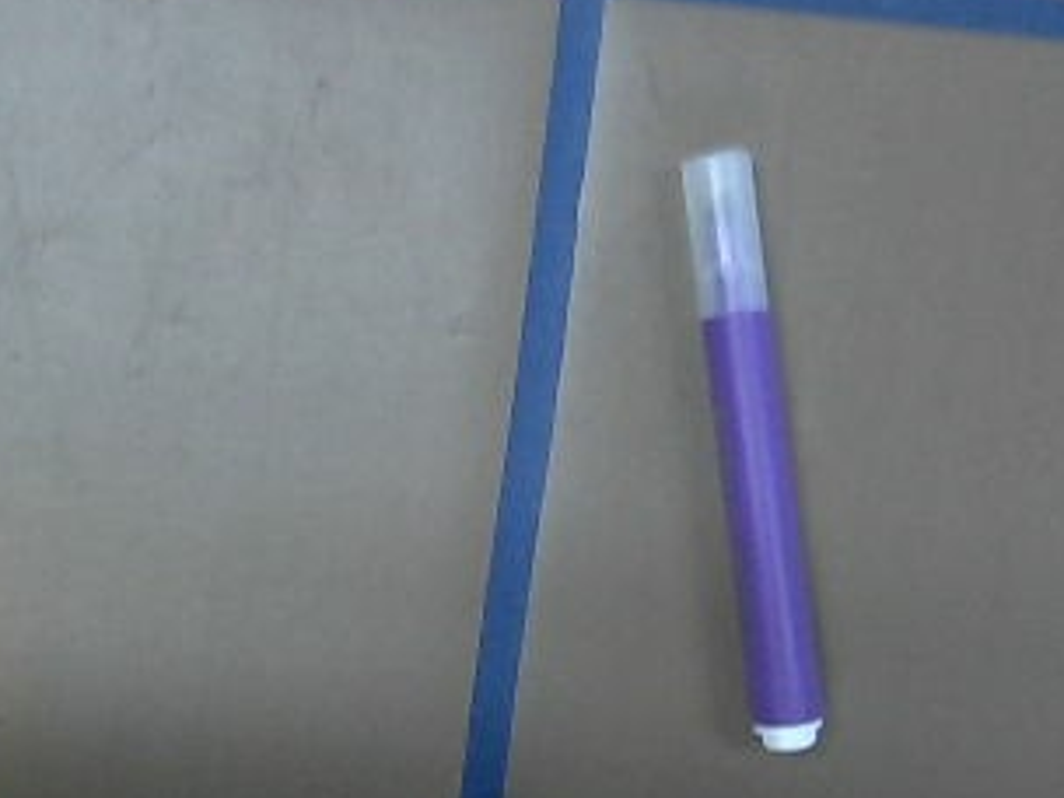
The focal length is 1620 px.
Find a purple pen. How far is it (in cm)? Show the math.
Pixel: (757, 456)
Edge pixels: (715, 153), (795, 753)
Apparent span = sqrt((795 - 715)**2 + (753 - 153)**2) = 605 px
True span ~ 13.5 cm
Depth = focal length * true span / apparent span = 1620 * 13.5 / 605 = 36.1 cm
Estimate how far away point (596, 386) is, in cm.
37.3
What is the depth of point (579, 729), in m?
0.38
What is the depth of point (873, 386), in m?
0.37
